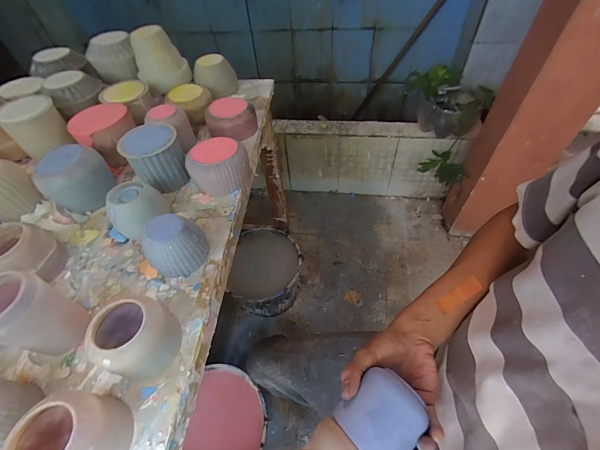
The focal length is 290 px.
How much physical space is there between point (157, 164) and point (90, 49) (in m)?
0.450

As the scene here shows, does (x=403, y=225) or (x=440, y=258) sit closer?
(x=440, y=258)

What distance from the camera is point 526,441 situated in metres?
0.245

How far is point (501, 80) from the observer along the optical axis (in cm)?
120.3

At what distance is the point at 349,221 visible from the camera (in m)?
1.438

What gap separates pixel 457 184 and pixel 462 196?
0.077 metres

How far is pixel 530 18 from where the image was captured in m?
1.067

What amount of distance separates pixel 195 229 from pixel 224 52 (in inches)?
69.16

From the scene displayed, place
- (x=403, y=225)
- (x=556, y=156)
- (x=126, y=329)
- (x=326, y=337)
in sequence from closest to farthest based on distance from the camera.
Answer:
(x=126, y=329)
(x=326, y=337)
(x=556, y=156)
(x=403, y=225)

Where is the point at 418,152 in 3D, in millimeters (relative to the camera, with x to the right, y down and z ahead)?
(526, -322, 1284)

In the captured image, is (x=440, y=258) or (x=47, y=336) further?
(x=440, y=258)

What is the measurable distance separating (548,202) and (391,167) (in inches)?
42.92

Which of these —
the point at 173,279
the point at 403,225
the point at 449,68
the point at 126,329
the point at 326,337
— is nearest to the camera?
the point at 126,329

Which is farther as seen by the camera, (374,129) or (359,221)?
(359,221)

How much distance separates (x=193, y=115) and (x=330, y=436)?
25.38 inches

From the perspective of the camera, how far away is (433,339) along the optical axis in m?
0.360

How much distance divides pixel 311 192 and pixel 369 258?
0.490 metres

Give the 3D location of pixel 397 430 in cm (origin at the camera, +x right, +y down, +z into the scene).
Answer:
(8.9, 19.0, 26.7)

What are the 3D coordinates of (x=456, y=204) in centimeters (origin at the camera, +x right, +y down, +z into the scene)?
(66.2, -8.5, 122.4)

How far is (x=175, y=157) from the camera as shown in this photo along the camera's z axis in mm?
504

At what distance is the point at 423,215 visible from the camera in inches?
56.10

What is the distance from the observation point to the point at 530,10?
1042 millimetres

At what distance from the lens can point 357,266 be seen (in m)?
1.282
